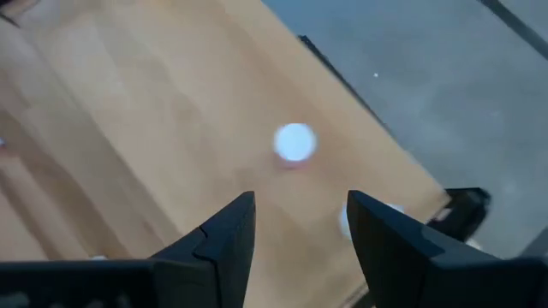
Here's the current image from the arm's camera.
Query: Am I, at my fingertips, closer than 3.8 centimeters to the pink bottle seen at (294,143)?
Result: no
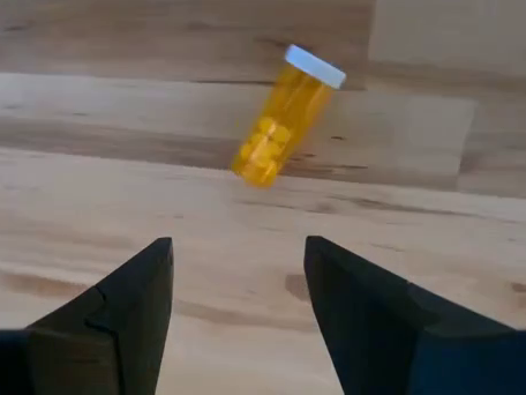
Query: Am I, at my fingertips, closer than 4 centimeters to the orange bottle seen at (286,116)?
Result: no
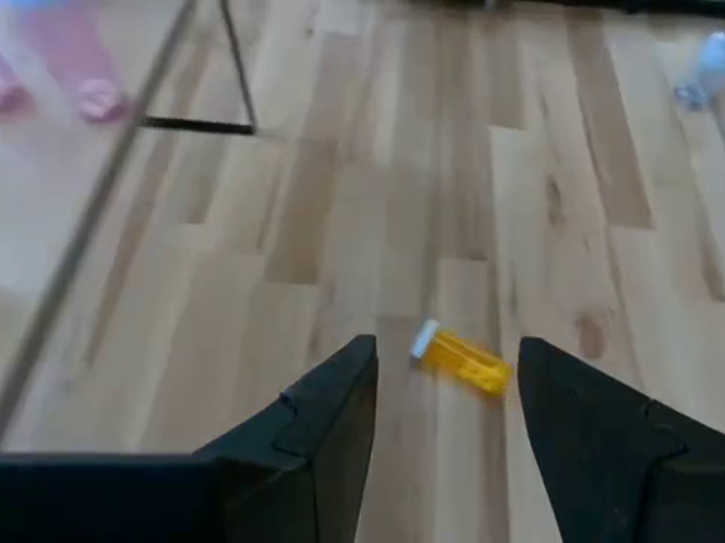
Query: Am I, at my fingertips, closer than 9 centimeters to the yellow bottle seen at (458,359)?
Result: no
